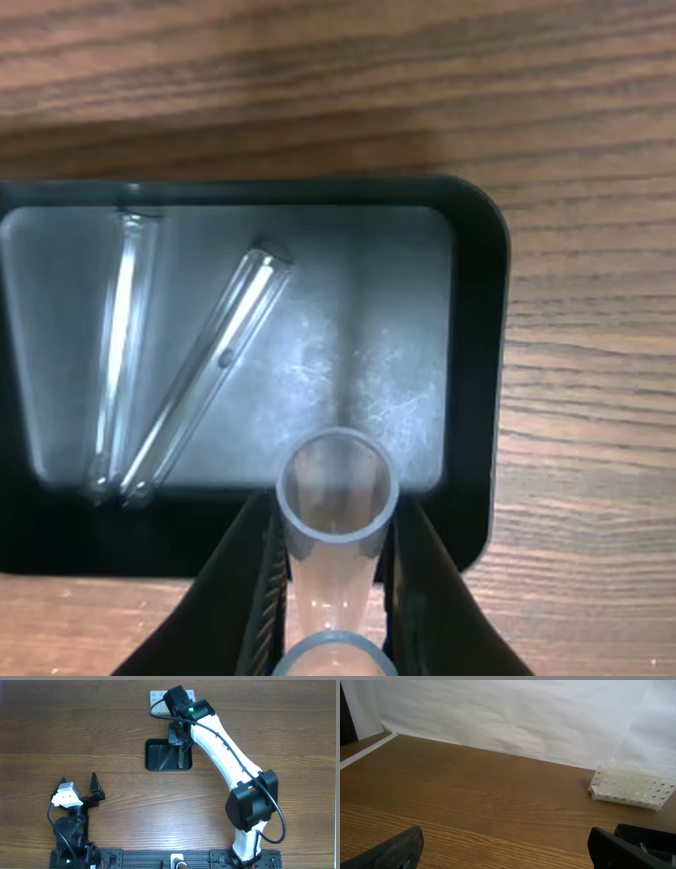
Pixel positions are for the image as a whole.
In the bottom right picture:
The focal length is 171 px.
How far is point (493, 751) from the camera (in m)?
0.637
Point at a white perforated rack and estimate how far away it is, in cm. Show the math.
Location: (631, 786)
Edges: (629, 804), (635, 767)
Apparent size = sqrt((635 - 629)^2 + (804 - 767)^2) = 37 px
Actual size: about 10.0 cm
Distance = focal length * actual size / apparent size = 171 * 10.0 / 37 = 46.2 cm
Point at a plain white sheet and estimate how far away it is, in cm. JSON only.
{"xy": [498, 711], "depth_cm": 56.4}
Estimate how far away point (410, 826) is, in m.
0.301
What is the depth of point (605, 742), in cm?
56.4
